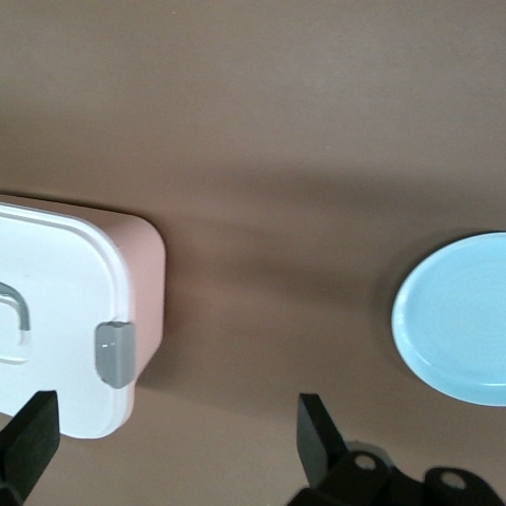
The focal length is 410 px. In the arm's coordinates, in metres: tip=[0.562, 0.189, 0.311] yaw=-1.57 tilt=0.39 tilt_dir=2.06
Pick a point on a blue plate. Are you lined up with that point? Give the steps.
Blue plate: at (467, 315)
Going straight down, the gripper lands at: (294, 229)
Gap right in the image ~ 0.180 m
Gap up in the image ~ -0.077 m
Image right, in the arm's axes = (cos(yaw), sin(yaw)) = (cos(-1.57), sin(-1.57)) = (0.001, -1.000)
Image up, in the arm's axes = (-sin(yaw), cos(yaw)) = (1.000, 0.001)
Move = gap right * image right + gap up * image up = 0.180 * (0.001, -1.000) + (-0.077) * (1.000, 0.001) = (-0.077, -0.180) m
Target = tip + move = (0.562, 0.189) + (-0.077, -0.180) = (0.485, 0.009) m
Distance to move = sqrt((-0.077)**2 + (-0.180)**2) = 0.196 m
Lined up (within 0.02 m)? 0.196 >= 0.02, so no
